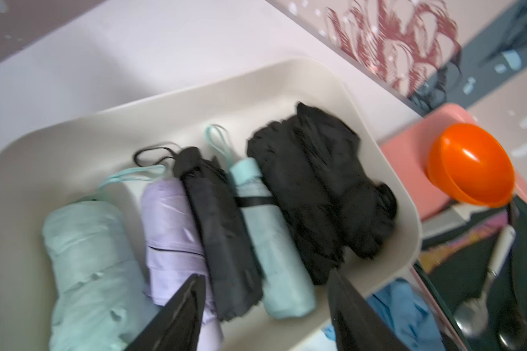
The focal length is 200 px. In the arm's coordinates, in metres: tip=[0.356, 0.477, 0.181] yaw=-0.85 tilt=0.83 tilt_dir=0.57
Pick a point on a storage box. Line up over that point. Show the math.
Storage box: at (175, 113)
Where the gripper would land: (247, 264)
Error right in the image ≈ -0.091 m
Error up in the image ≈ 0.152 m
Image right, in the arm's axes = (cos(yaw), sin(yaw)) = (cos(-0.85), sin(-0.85)) = (0.660, -0.751)
Image up, in the arm's axes = (-sin(yaw), cos(yaw)) = (0.751, 0.660)
Move = error right · image right + error up · image up = -0.091 · (0.660, -0.751) + 0.152 · (0.751, 0.660) = (0.054, 0.169) m
Goal = tip + move = (0.356, 0.477) + (0.054, 0.169) = (0.410, 0.646) m
Distance to move = √(0.054² + 0.169²) = 0.177 m
Already lined up (within 0.02 m)? 0.177 ≥ 0.02, so no
